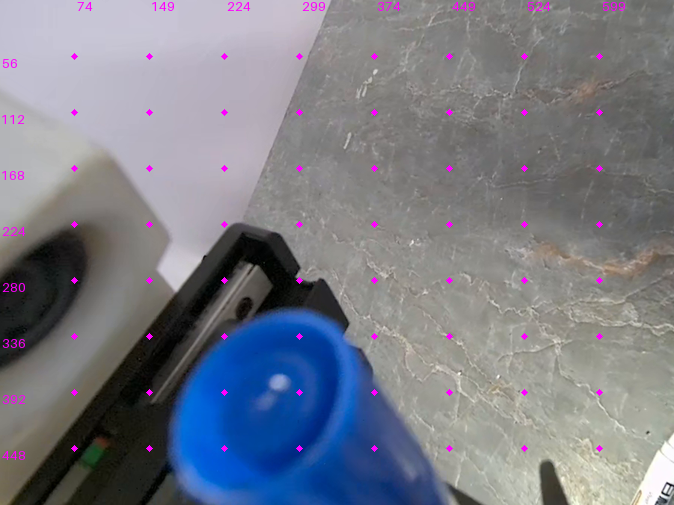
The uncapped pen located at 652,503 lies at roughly 20.1 cm from the camera.
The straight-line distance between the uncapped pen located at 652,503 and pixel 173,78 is 61.3 cm.
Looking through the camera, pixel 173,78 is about 63.8 cm away.
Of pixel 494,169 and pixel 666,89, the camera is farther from pixel 494,169.
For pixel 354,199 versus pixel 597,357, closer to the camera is pixel 597,357.
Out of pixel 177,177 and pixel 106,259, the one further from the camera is pixel 177,177.
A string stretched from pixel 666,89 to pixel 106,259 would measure 28.3 cm.
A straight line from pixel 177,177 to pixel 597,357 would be 55.9 cm long.
